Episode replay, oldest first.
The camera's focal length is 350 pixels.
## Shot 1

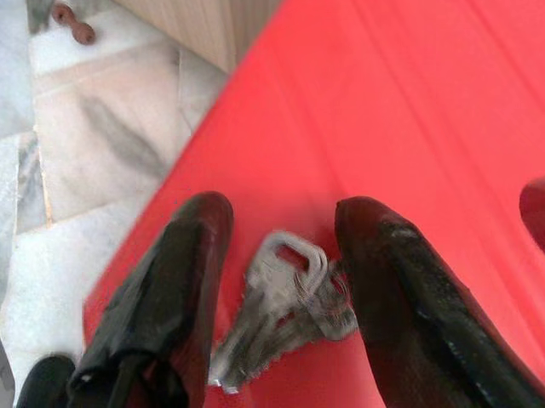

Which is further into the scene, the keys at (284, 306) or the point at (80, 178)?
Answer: The point at (80, 178), by depth.
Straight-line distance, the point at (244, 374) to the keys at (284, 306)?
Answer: Just about 2.2 cm.
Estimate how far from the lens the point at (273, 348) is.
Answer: Depth: 9.7 cm.
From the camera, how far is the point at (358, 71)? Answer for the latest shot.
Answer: 12.9 cm.
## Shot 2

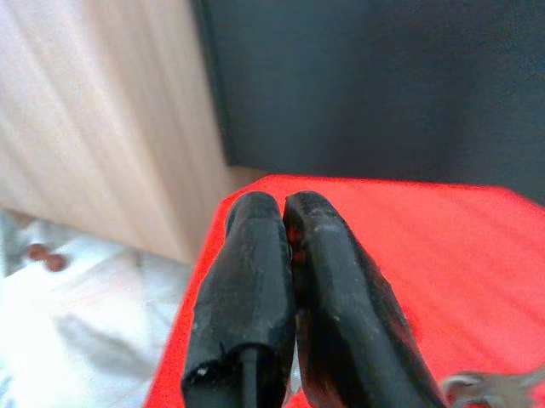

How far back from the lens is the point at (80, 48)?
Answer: Close to 37.1 cm.
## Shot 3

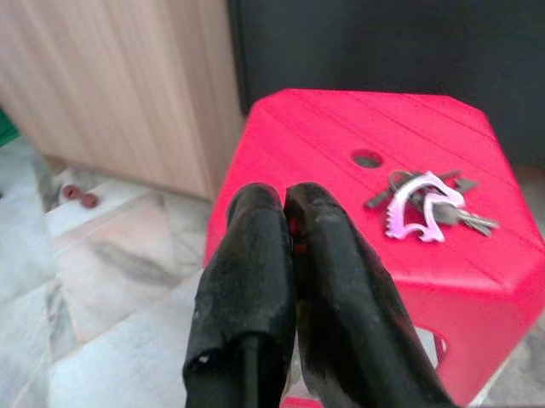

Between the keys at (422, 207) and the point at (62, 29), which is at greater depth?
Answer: Farther: the point at (62, 29)
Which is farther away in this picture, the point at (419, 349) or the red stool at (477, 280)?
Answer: The red stool at (477, 280) sits farther back.
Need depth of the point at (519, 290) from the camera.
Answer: Maybe 22.3 cm.
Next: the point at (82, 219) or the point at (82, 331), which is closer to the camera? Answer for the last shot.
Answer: The point at (82, 331) is nearer the lens.
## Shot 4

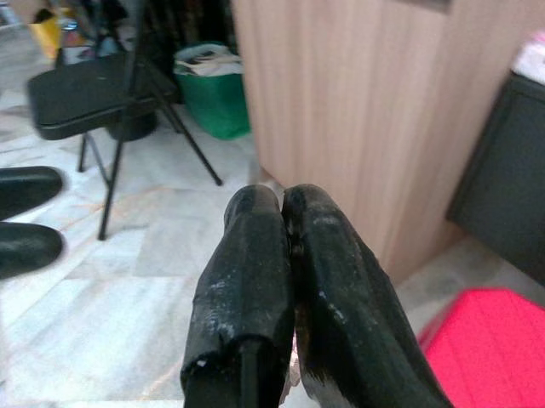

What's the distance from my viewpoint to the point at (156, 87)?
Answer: Estimated at 88.4 cm.
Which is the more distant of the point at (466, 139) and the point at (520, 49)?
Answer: The point at (466, 139), it's more distant.
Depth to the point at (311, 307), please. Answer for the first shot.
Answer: Maybe 9.7 cm.
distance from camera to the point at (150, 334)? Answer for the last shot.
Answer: I'd say 78.7 cm.
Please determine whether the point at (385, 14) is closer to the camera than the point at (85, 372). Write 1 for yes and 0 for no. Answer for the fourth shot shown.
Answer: 1
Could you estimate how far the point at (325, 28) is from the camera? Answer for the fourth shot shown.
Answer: Around 57.5 cm.
